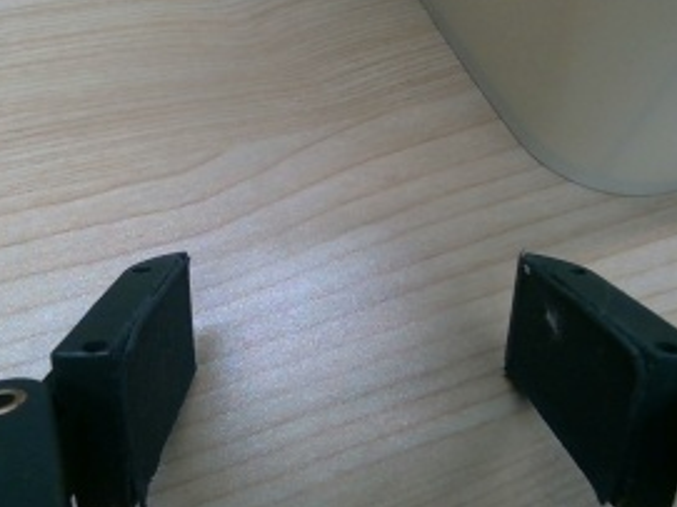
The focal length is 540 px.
Between point (x=455, y=450) and point (x=380, y=258), the more distant from the lens is point (x=380, y=258).
Of point (x=433, y=403) and point (x=148, y=468), the one in front from the camera's view is point (x=148, y=468).
The camera is separated from point (x=81, y=136) by 0.161 m.
